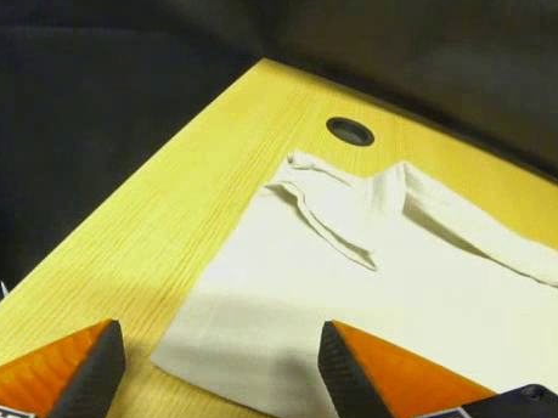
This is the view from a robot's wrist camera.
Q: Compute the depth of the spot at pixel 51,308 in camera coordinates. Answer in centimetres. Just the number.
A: 17.4
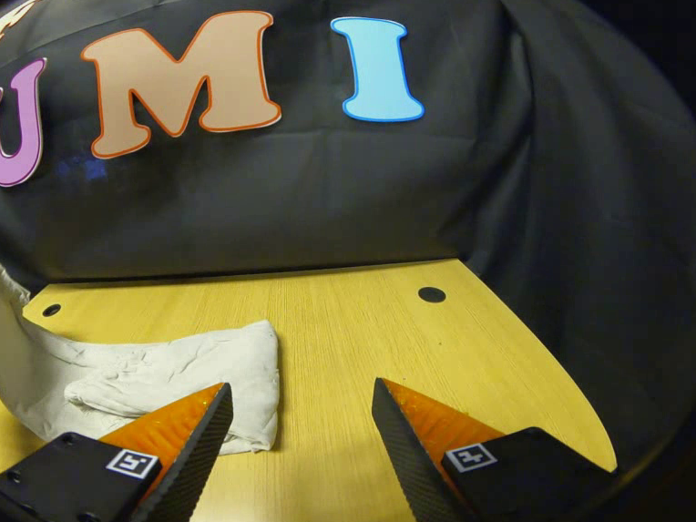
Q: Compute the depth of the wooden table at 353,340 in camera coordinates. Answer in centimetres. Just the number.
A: 47.2
